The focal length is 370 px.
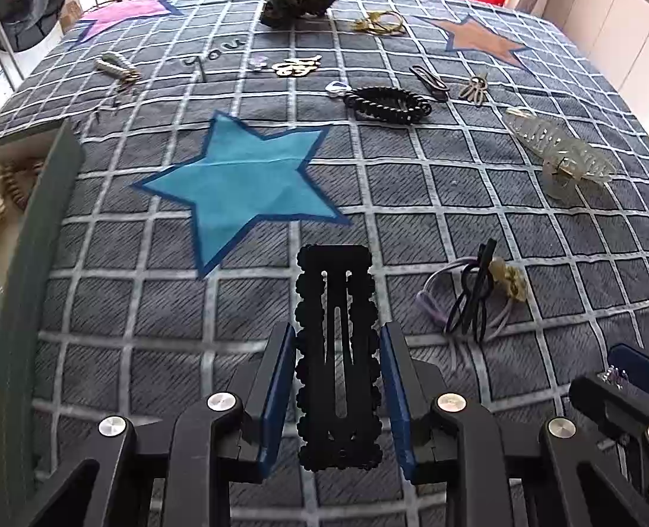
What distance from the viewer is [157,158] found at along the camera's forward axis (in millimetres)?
227

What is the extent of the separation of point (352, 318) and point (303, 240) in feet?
0.260

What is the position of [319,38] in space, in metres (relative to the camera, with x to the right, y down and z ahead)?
(-0.006, -0.222, 0.315)

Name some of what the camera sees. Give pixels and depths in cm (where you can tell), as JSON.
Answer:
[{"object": "black spiral tie", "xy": [387, 103]}, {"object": "black scalloped snap hair clip", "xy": [335, 308]}, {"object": "open box", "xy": [31, 284], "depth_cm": 15.7}]

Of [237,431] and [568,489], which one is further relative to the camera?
[237,431]

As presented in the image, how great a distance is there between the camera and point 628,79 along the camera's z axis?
101.0 centimetres

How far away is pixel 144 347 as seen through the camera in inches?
6.39

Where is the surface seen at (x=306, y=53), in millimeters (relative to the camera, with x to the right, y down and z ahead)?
(-18, -194, 299)

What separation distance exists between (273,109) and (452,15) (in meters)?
0.325

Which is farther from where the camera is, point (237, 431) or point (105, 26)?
point (105, 26)

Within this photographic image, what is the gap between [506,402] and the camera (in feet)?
0.508

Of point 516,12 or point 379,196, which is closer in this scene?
point 379,196

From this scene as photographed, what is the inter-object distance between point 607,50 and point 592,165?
1636 mm

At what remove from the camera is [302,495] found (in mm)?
134

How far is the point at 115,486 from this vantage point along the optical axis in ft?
0.171

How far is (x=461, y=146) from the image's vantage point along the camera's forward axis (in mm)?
242

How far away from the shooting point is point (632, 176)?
0.246 m

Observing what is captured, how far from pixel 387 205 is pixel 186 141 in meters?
0.146
